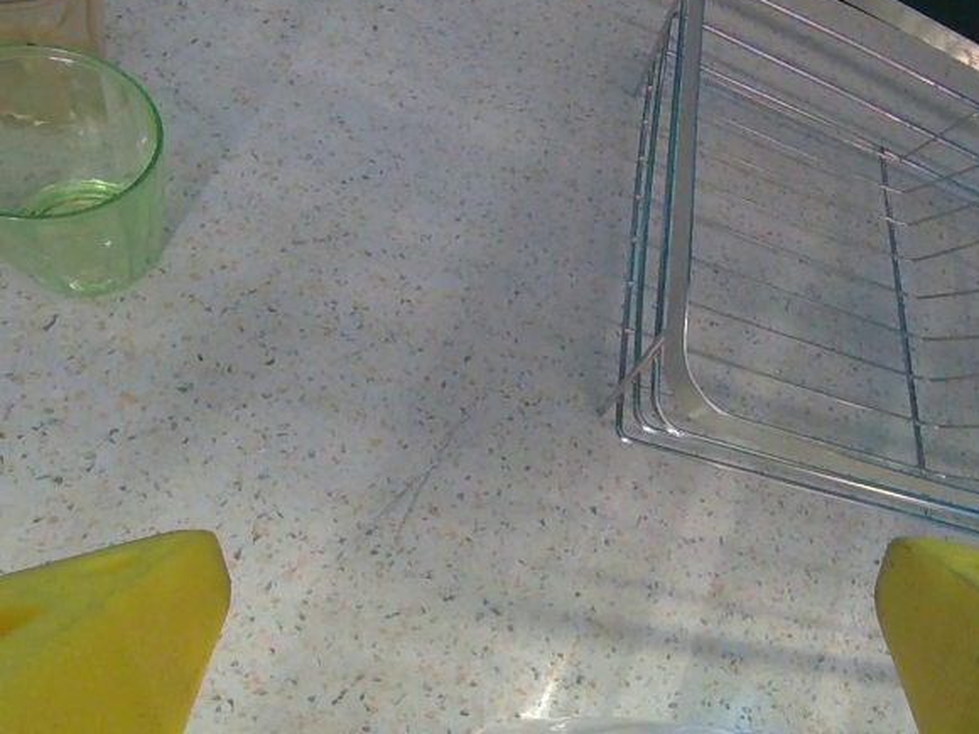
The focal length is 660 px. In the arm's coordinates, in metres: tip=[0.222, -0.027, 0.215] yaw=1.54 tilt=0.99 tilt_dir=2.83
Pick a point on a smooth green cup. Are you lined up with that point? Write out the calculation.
Smooth green cup: at (76, 178)
Where the gripper would land if lowered straight down: (355, 622)
Error right in the image ~ -0.145 m
Error up in the image ~ 0.176 m
Image right, in the arm's axes = (cos(yaw), sin(yaw)) = (cos(1.54), sin(1.54)) = (0.031, 1.000)
Image up, in the arm's axes = (-sin(yaw), cos(yaw)) = (-1.000, 0.031)
Move = error right * image right + error up * image up = -0.145 * (0.031, 1.000) + 0.176 * (-1.000, 0.031) = (-0.180, -0.140) m
Goal = tip + move = (0.222, -0.027) + (-0.180, -0.140) = (0.042, -0.167) m
Length of the move = sqrt((-0.180)**2 + (-0.140)**2) = 0.228 m
Lined up (within 0.02 m)? 0.228 >= 0.02, so no
